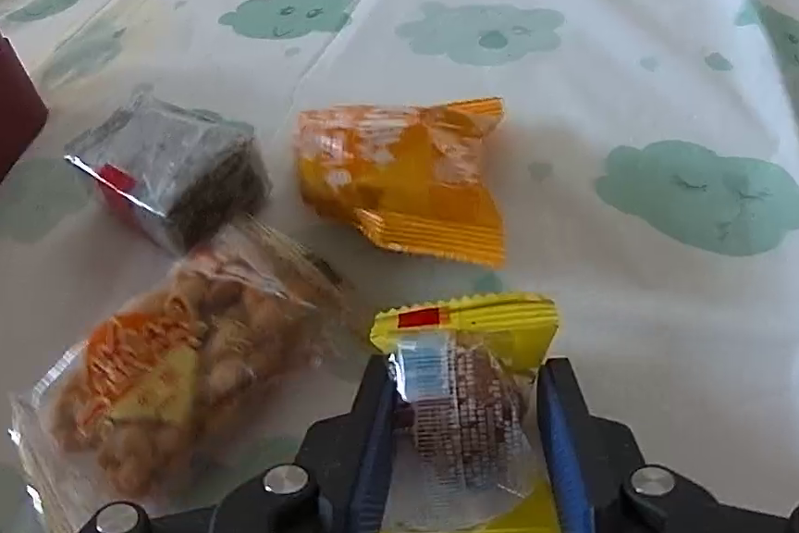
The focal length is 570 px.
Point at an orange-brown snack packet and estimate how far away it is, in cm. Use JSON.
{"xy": [387, 171], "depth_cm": 13.0}
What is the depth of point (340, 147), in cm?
13.3
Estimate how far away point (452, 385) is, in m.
0.10
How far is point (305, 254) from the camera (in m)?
0.15
